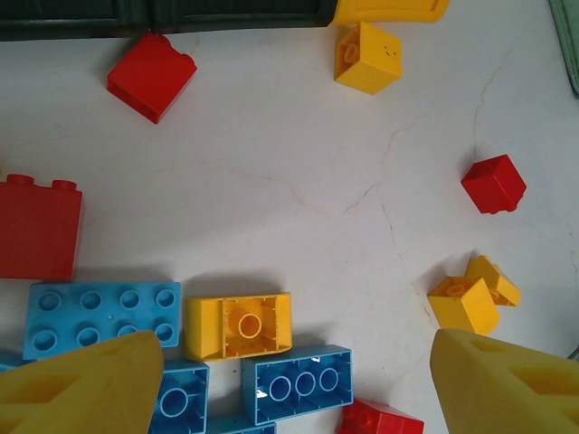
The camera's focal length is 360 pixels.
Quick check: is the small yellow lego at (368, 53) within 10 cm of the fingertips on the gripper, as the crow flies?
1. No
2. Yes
1.
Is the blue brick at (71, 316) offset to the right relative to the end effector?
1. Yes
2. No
2.
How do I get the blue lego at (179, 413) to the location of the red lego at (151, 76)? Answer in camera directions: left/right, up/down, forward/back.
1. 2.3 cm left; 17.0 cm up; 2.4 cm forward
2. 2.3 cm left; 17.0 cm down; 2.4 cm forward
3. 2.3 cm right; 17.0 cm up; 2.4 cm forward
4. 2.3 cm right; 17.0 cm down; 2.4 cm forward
1.
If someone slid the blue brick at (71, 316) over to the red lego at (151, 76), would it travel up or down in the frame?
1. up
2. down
1.
